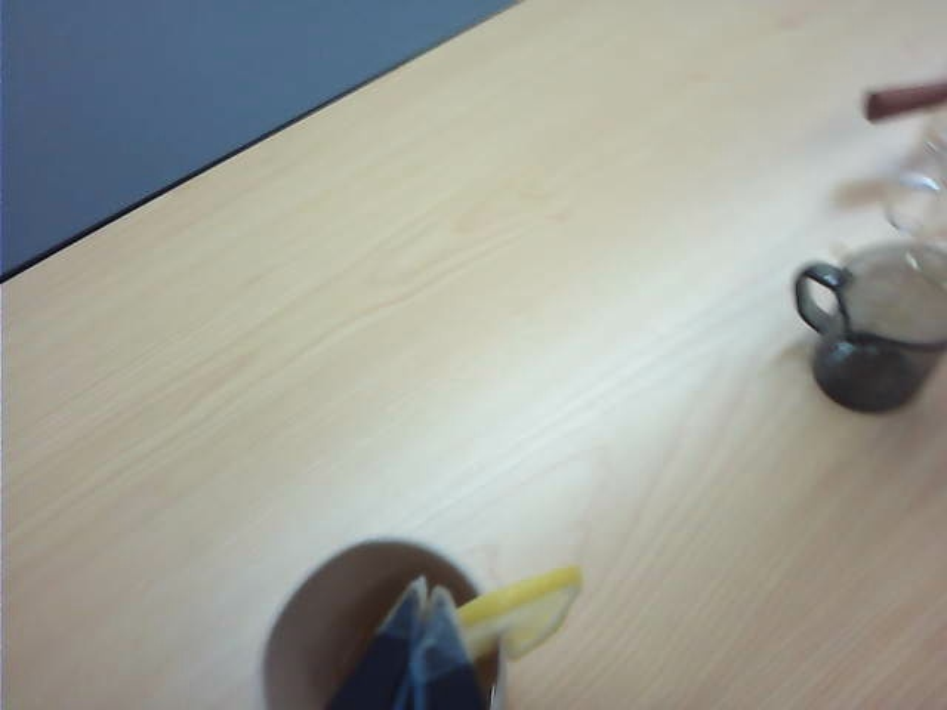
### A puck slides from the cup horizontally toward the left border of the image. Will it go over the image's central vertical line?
Yes.

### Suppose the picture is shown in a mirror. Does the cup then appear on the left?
Yes.

